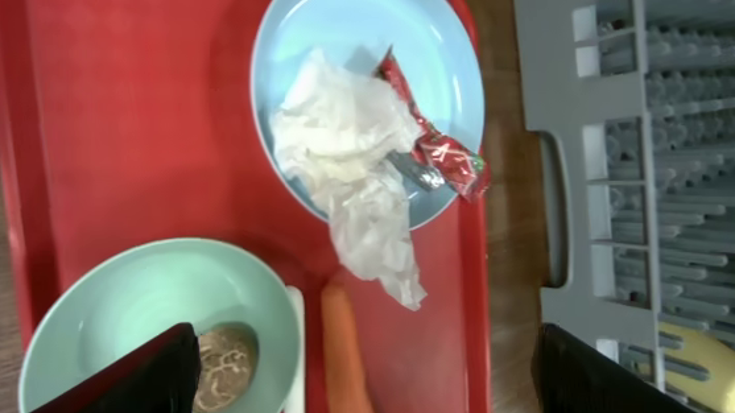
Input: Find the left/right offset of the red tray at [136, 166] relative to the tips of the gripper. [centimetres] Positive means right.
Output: -12.6
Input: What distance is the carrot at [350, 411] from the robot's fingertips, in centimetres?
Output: 20.7
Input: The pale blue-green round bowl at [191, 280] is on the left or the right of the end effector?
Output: left
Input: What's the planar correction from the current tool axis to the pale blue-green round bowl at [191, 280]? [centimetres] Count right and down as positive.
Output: (-9.9, 7.6)
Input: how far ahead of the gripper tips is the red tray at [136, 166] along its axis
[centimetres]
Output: 14.1
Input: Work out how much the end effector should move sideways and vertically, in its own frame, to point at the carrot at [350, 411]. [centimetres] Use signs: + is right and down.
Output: (-1.2, 17.3)
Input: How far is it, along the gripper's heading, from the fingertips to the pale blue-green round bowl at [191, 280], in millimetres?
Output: 122
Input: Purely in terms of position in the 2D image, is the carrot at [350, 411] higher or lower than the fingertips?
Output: lower
